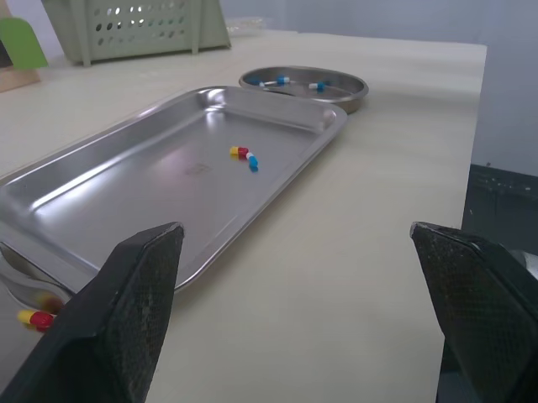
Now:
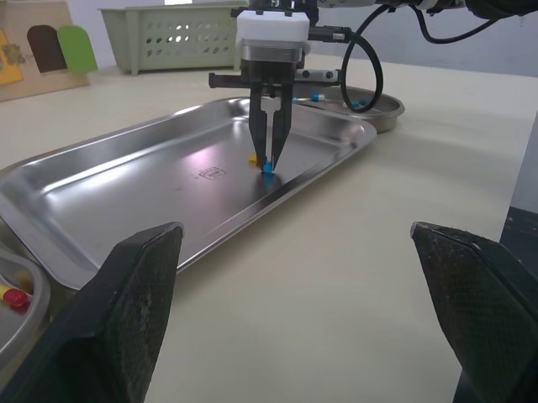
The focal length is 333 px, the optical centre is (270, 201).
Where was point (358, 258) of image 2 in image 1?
[349, 240]
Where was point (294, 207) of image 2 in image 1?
[284, 198]
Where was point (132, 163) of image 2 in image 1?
[113, 168]
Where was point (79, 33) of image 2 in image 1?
[22, 26]
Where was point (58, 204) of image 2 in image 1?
[50, 219]
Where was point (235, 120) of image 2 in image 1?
[208, 111]
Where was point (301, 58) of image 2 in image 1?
moved
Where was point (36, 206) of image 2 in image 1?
[28, 223]
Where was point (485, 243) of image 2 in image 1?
on the gripper
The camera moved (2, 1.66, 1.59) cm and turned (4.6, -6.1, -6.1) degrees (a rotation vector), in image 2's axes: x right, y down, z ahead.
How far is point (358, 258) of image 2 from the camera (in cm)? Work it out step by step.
Same point in image 1: (349, 240)
Lens distortion: small
With the camera's turn undone = (349, 240) rotated by (-4.6, 6.1, 6.1) degrees = (383, 280)
Shift in x = 383 − 358 = 25 px
Pixels from centre = 383 − 270 = 113 px
Depth = (focal length × move right − pixels from centre × move ahead) ÷ shift = (333 × 2 − 113 × 1.59) ÷ 25 = (666 − 179.67) ÷ 25 = 486.33 ÷ 25 = 19.5 cm
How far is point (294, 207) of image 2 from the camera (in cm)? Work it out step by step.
Same point in image 1: (284, 198)
Lens distortion: small
With the camera's turn undone = (284, 198) rotated by (-4.6, 6.1, 6.1) degrees = (319, 228)
Shift in x = 319 − 294 = 25 px
Pixels from centre = 319 − 270 = 49 px
Depth = (focal length × move right − pixels from centre × move ahead) ÷ shift = (333 × 2 − 49 × 1.59) ÷ 25 = (666 − 77.91) ÷ 25 = 588.09 ÷ 25 = 23.5 cm
